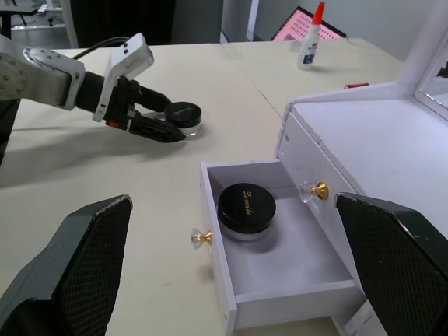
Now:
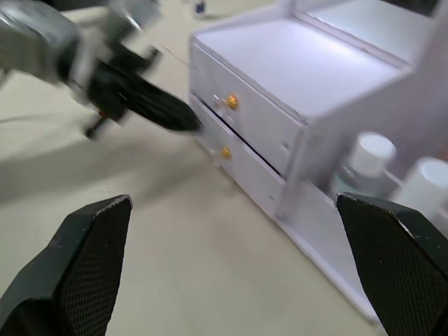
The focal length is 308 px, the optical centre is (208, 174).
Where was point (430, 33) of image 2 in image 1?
out of view
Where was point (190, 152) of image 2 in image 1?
hidden
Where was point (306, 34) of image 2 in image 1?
[428, 124]
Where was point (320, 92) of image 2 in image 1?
[436, 213]
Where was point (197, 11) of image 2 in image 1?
[304, 61]
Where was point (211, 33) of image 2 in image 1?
[312, 104]
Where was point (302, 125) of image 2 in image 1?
hidden
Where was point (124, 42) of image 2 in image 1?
moved
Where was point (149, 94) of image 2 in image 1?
moved
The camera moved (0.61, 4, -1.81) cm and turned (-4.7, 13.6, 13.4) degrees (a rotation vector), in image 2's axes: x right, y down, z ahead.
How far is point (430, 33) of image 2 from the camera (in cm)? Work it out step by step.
Match in image 1: out of view, so can't triangulate
Depth by eye ≈ 22.7 cm
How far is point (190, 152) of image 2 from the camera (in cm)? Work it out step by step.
Match in image 1: hidden, so can't triangulate
Depth by eye ≈ 35.0 cm
